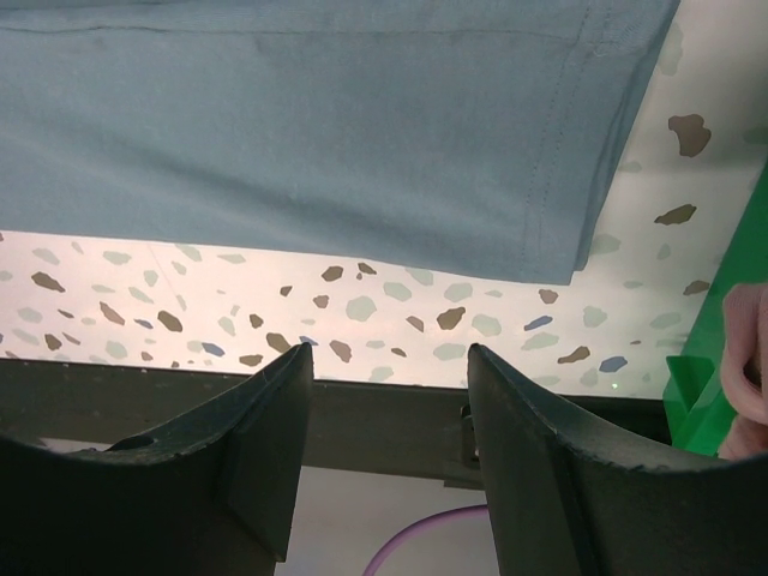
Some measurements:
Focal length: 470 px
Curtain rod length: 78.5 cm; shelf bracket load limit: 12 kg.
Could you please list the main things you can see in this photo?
Blue-grey cloth, speckled surface, green object, pink item, purple cord, dark gripper jaws
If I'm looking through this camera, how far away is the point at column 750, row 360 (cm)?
Roughly 12.5 centimetres.
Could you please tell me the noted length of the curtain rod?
78.5 cm
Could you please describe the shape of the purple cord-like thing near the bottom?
It is a thin line that bends in a smooth curve.
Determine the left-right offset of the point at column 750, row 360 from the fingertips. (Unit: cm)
9.7 centimetres to the right.
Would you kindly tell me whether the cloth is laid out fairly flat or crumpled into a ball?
Laid out fairly flat
